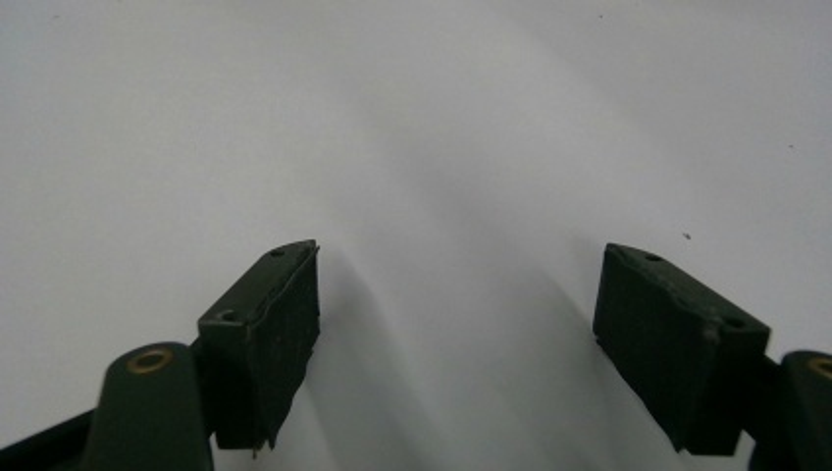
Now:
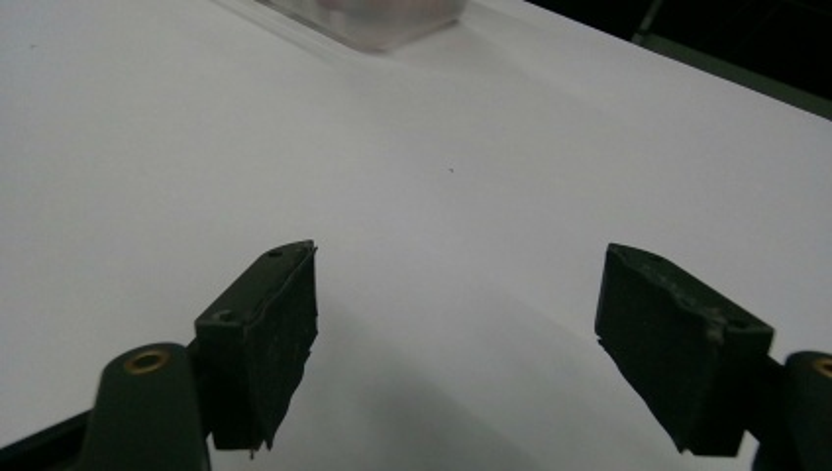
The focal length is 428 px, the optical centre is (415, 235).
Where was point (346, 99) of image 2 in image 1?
[526, 66]
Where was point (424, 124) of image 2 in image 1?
[650, 127]
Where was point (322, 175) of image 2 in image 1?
[472, 224]
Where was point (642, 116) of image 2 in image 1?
out of view
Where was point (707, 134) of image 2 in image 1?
out of view
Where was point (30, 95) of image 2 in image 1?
[119, 44]
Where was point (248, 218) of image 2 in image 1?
[351, 299]
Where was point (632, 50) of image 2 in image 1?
out of view
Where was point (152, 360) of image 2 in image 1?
on the gripper
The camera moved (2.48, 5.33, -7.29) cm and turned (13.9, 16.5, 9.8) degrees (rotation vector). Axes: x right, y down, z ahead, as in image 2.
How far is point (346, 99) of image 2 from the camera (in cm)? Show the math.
Match in image 1: (526, 66)
Lens distortion: small
Corrected for the turn = (526, 66) rotated by (-13.9, -16.5, -9.8) degrees = (378, 175)
Shift in y = 175 - 99 = 76 px
Pixels from centre = 175 - 235 = -60 px
Depth = (focal length × move down - pixels from centre × move ahead) / shift = (428 × 5.33 - (-60) × (-7.29)) / 76 = (2281.24 - 437.4) / 76 = 1843.84 / 76 = 24.3 cm
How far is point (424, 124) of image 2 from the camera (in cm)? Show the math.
Match in image 1: (650, 127)
Lens distortion: small
Corrected for the turn = (650, 127) rotated by (-13.9, -16.5, -9.8) degrees = (493, 215)
Shift in y = 215 - 124 = 91 px
Pixels from centre = 215 - 235 = -20 px
Depth = (focal length × move down - pixels from centre × move ahead) / shift = (428 × 5.33 - (-20) × (-7.29)) / 91 = (2281.24 - 145.8) / 91 = 2135.44 / 91 = 23.5 cm
